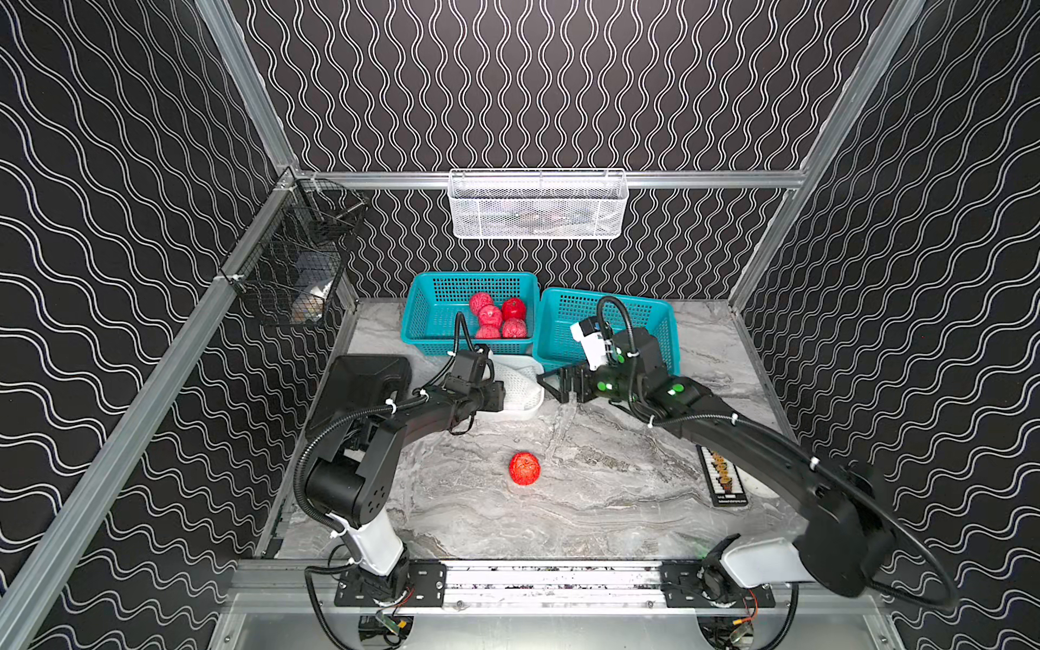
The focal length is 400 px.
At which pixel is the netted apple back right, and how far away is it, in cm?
(479, 301), 113.7 cm
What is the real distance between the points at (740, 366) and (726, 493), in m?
0.37
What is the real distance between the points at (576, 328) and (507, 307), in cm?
43.5
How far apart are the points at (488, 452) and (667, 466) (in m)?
0.40
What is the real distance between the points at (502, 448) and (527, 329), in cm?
33.2
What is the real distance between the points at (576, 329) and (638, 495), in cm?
41.2
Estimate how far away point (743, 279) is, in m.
1.19
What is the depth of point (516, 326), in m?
1.07
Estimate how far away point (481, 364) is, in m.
0.78
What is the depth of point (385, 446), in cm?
48.9
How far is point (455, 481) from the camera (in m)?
0.89
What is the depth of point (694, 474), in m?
0.90
